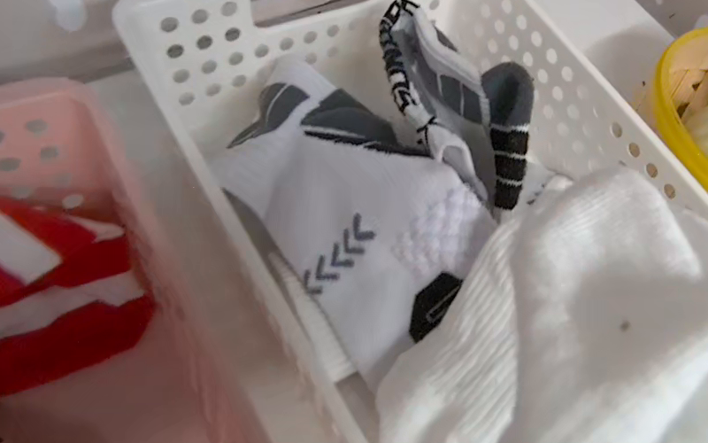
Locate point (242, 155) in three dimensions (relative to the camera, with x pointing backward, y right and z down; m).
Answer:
(-0.307, -0.048, -0.030)

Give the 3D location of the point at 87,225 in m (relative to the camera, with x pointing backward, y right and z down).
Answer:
(-0.287, -0.104, 0.001)

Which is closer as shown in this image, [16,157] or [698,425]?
[698,425]

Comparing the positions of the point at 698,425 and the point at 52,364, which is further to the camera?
the point at 52,364

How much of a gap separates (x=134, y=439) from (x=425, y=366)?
5.09 inches

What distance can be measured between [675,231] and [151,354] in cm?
26.4

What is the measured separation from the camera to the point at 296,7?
1.156ft

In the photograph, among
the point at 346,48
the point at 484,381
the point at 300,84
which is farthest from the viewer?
the point at 346,48

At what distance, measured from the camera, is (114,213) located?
0.317 metres

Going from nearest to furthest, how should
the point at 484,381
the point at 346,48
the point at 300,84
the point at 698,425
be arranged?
the point at 698,425 → the point at 484,381 → the point at 300,84 → the point at 346,48

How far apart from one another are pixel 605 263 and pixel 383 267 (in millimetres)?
189

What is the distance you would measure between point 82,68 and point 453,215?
280 millimetres

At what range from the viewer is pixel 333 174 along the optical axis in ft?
0.953

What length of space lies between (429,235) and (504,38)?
0.172m

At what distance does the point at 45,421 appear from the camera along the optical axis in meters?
0.293

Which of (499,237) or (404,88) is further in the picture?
(404,88)

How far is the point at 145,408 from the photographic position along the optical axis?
29.5 centimetres

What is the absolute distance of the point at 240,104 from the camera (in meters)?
0.379

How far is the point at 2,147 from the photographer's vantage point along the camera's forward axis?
289 mm

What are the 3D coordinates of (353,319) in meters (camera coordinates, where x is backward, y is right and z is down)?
(-0.277, 0.003, 0.040)

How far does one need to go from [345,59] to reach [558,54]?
0.138 m

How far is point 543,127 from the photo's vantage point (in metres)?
0.365

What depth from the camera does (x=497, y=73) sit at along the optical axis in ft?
1.018
